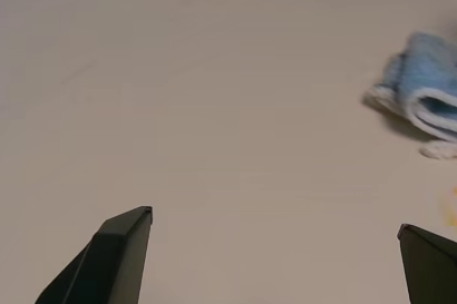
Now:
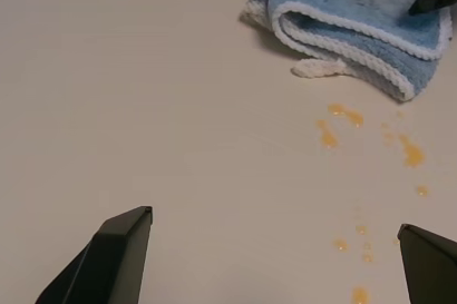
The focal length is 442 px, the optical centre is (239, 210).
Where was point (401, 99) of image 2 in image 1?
out of view
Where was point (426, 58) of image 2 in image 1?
out of view
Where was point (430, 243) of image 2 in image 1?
on the gripper
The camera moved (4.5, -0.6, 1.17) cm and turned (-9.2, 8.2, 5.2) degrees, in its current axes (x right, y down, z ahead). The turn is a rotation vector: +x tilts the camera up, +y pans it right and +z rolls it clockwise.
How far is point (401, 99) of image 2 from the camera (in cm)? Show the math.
Match in image 1: out of view, so can't triangulate
Estimated depth ≈ 34.2 cm
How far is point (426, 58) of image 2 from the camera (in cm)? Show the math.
Match in image 1: out of view, so can't triangulate
Estimated depth ≈ 34.1 cm
